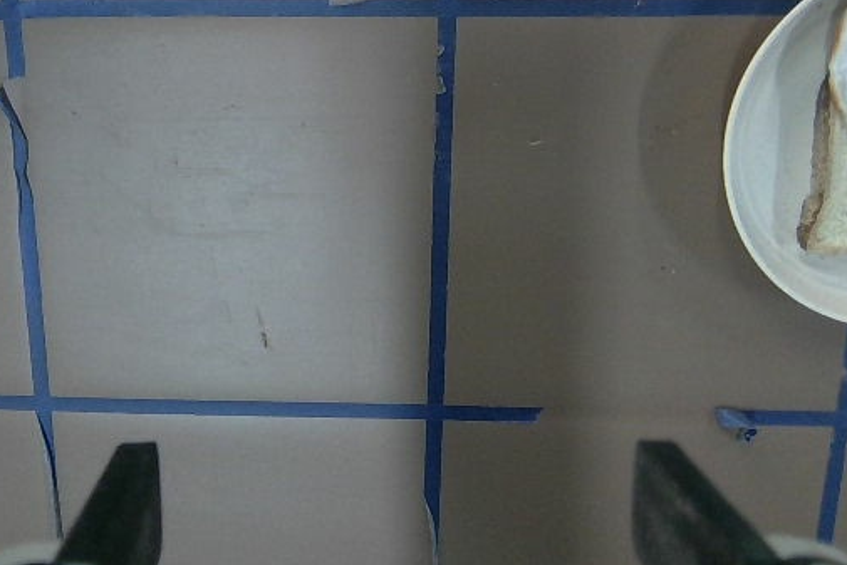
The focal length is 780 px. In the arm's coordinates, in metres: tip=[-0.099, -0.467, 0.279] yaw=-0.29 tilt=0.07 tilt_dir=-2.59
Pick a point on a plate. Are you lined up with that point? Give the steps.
Plate: at (770, 163)
Going straight down, the gripper lands at: (377, 201)
Error right in the image ≈ 0.214 m
Error up in the image ≈ 0.019 m
Image right, in the arm's axes = (cos(yaw), sin(yaw)) = (cos(-0.29), sin(-0.29)) = (0.958, -0.286)
Image up, in the arm's axes = (-sin(yaw), cos(yaw)) = (0.286, 0.958)
Move = error right × image right + error up × image up = 0.214 × (0.958, -0.286) + 0.019 × (0.286, 0.958) = (0.210, -0.043) m
Target = tip + move = (-0.099, -0.467) + (0.210, -0.043) = (0.111, -0.510) m
Length of the move = √(0.210² + (-0.043)²) = 0.214 m
Lined up (within 0.02 m)? 0.214 ≥ 0.02, so no
